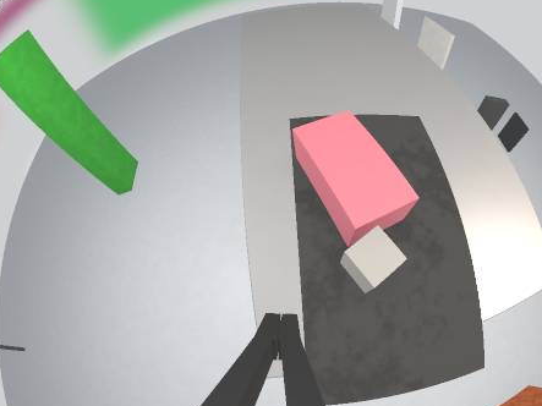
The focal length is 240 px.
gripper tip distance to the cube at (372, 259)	0.16 m
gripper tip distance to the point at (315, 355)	0.18 m
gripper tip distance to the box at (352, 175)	0.21 m
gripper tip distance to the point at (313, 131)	0.27 m
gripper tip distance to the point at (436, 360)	0.26 m
